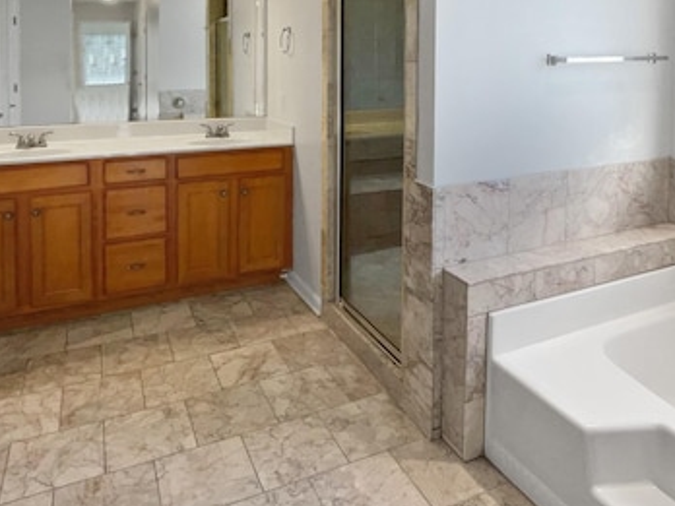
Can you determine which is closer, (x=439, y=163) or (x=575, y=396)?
(x=575, y=396)

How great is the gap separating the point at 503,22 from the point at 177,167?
221 cm

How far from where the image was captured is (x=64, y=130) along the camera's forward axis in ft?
14.5

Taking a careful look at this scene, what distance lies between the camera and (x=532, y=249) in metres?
2.80

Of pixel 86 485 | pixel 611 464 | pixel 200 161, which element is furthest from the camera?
pixel 200 161

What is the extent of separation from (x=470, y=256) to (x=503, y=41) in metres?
0.84

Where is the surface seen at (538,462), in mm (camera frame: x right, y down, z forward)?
(660, 683, 2266)

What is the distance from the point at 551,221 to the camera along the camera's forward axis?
2840 mm

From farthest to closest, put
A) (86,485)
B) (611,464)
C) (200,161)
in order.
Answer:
(200,161), (86,485), (611,464)

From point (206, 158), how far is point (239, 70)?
822mm

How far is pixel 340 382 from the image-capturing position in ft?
10.5

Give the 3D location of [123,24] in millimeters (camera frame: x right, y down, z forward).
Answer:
(-1302, -1418, 4430)

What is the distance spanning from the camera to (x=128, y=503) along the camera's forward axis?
244 centimetres

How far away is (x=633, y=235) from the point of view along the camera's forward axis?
9.69ft

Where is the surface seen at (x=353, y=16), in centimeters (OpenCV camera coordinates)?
(8, -115, 334)

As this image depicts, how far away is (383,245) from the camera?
10.8ft

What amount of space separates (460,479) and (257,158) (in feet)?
7.98

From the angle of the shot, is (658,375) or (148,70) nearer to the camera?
(658,375)

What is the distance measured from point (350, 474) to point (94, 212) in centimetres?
224

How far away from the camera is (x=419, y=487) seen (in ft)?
7.93

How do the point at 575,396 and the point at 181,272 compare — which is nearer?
the point at 575,396

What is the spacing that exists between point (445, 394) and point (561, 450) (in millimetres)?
605

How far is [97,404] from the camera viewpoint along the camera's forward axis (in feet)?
10.3
